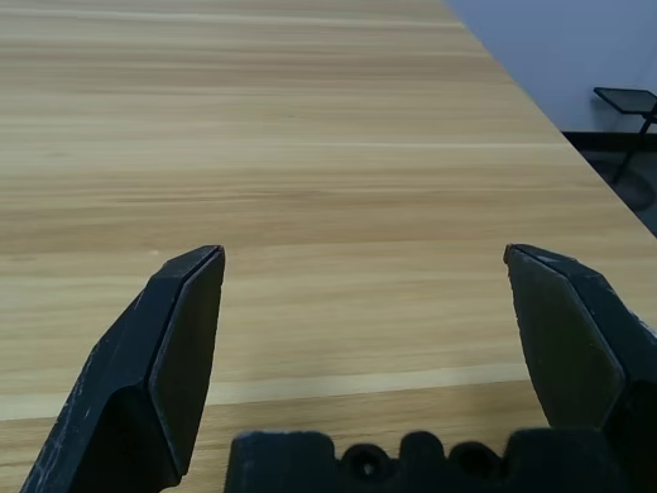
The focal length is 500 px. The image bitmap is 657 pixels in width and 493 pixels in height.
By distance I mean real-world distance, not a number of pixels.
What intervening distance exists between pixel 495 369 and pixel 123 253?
16.2 centimetres

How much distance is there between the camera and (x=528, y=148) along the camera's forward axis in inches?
12.78

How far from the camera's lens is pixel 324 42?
0.431 m

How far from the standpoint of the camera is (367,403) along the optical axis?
175mm

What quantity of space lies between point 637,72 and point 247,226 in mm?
1627

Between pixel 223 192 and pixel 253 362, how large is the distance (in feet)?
0.347

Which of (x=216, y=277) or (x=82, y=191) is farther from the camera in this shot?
(x=82, y=191)

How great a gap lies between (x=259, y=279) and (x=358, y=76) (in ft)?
0.753

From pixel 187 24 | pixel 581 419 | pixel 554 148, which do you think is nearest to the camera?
pixel 581 419

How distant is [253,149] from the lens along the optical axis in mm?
291

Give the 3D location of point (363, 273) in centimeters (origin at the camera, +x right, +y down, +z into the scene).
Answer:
(1.5, 1.2, 22.3)

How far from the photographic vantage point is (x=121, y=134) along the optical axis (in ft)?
0.944

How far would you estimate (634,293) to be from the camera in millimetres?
231

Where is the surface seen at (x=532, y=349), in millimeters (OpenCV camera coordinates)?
(45, 23, 110)

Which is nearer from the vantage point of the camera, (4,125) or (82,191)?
(82,191)

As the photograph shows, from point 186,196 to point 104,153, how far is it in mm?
63

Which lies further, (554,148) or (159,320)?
(554,148)

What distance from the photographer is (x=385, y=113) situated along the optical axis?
34.3cm

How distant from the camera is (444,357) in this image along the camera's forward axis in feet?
0.635

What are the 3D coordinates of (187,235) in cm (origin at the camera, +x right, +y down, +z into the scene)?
(-6.6, -0.5, 23.0)

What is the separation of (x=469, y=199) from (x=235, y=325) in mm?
151

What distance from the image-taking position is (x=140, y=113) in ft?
1.014

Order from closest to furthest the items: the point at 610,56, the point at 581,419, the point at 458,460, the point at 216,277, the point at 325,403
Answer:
1. the point at 458,460
2. the point at 581,419
3. the point at 216,277
4. the point at 325,403
5. the point at 610,56
